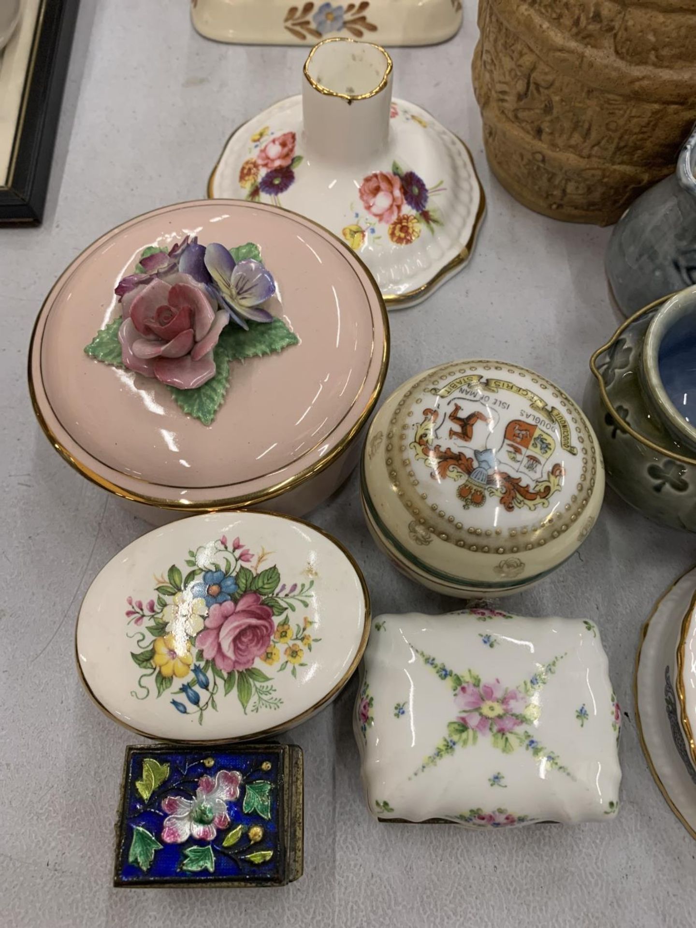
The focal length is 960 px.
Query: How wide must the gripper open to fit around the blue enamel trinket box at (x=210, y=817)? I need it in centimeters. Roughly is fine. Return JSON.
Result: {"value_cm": 5}
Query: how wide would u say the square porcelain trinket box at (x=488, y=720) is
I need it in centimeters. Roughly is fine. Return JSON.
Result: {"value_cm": 8}
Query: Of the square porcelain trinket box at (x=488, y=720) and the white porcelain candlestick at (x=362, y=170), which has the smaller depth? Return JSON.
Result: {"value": "square porcelain trinket box"}
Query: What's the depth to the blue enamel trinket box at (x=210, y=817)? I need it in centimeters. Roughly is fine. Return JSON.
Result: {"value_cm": 27}
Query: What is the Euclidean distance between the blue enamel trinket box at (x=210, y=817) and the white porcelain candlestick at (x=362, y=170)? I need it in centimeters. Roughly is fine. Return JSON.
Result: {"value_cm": 24}
